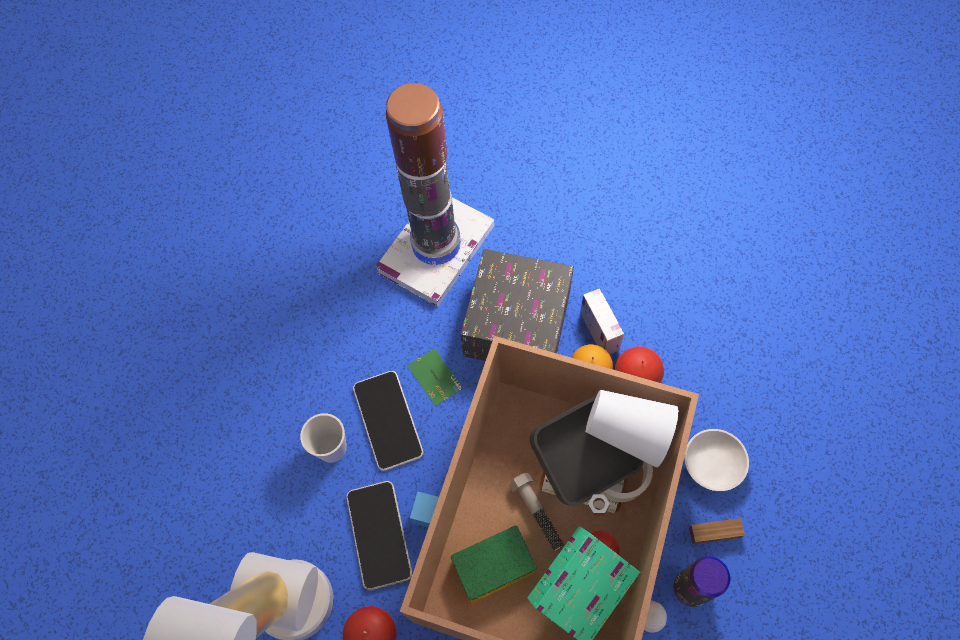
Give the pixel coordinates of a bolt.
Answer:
(536, 509)

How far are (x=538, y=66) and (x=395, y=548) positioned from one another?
0.942m

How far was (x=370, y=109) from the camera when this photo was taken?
1.628 metres

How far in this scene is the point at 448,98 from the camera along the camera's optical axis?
5.356 feet

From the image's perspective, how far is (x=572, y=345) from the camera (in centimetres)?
141.8

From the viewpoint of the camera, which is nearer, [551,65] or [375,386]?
[375,386]

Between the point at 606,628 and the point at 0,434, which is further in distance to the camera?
the point at 0,434

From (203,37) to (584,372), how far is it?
1.063 metres

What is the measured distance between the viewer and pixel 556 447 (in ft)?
4.008

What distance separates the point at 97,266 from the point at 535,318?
784 millimetres

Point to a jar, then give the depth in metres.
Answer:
(416, 129), 1.129 metres

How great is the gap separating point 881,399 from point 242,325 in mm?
1051

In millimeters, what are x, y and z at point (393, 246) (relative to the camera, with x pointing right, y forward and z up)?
(-149, 1479, 127)

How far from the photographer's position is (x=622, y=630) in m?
1.233

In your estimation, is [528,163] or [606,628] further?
[528,163]

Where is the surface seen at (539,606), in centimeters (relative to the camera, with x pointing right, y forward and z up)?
(7.9, 114.5, -38.3)

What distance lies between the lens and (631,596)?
124.8 cm

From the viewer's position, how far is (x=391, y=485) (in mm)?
1324

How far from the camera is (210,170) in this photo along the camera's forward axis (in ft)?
5.195
